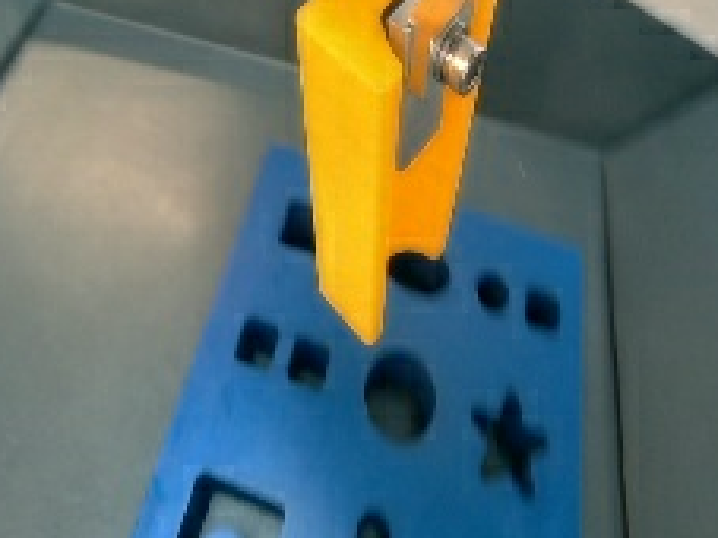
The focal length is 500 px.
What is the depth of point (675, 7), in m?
0.065
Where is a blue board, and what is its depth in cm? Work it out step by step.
Pixel: (431, 469)
Edges: (188, 382), (580, 382)
Size in the image = 580 − 188 = 392 px
Real size ≈ 23.7 cm
Depth = focal length × real size / size in the image = 500 × 23.7 / 392 = 30.2 cm
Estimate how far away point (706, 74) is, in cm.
36.9
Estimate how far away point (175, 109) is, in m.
0.432
